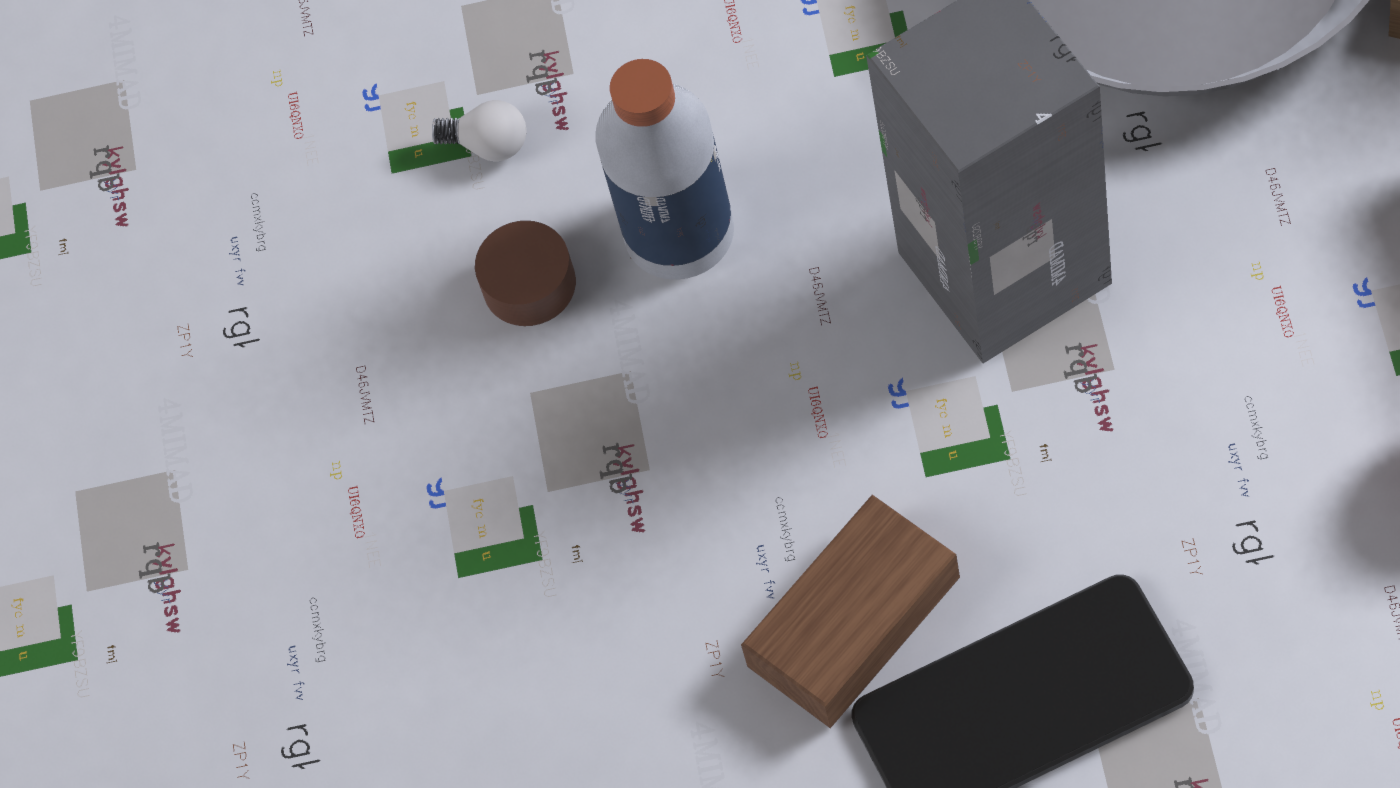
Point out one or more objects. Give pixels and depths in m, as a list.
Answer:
- cap [525, 273]: 1.979 m
- phone [1027, 694]: 1.863 m

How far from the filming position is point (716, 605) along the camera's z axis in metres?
1.912

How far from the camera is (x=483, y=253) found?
6.520 feet

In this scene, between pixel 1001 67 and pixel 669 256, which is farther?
pixel 669 256

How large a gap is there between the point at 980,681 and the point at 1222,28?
0.379 meters

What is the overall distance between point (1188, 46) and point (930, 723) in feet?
1.285

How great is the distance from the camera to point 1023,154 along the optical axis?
1.802 metres

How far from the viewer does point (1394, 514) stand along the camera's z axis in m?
1.890

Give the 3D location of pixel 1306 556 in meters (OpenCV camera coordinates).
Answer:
(0.290, 0.078, 1.886)

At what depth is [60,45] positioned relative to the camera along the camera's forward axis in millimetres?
2103

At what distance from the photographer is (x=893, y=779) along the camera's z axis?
1853 millimetres

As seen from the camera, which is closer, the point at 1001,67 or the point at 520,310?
the point at 1001,67

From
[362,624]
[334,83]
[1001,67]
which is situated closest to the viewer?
[1001,67]

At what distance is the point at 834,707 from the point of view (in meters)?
1.862

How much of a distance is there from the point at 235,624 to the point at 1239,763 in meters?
0.494

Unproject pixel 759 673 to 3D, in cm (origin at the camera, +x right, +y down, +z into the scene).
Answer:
(2.8, 13.4, 188.8)

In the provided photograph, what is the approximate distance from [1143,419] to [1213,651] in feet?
0.416

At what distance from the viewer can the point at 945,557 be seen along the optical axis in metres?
1.875
